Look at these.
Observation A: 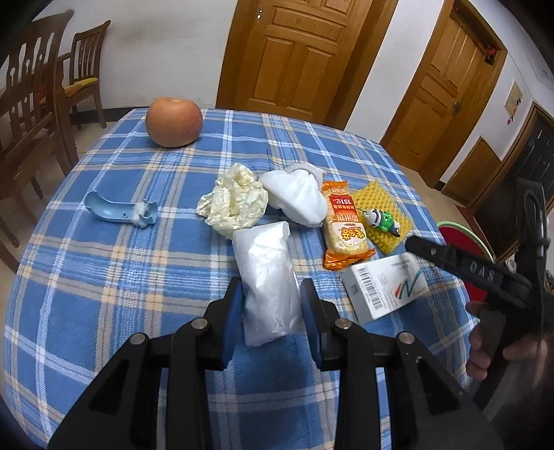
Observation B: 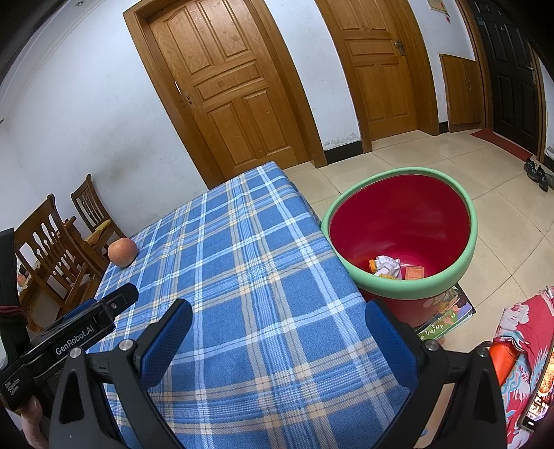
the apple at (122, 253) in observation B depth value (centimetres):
38
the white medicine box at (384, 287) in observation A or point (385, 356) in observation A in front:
point (385, 356) in observation A
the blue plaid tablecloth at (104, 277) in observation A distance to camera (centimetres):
12
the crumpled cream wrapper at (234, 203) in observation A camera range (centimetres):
15
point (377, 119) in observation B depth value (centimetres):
162
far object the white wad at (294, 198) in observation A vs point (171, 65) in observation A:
point (171, 65) in observation A
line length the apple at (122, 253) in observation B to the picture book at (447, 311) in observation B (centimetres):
74
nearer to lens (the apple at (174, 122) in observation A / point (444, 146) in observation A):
apple at (174, 122) in observation A
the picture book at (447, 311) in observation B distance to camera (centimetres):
34
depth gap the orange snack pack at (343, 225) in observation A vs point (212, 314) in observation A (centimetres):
10
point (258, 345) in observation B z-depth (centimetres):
18
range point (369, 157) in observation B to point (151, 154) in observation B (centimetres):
175
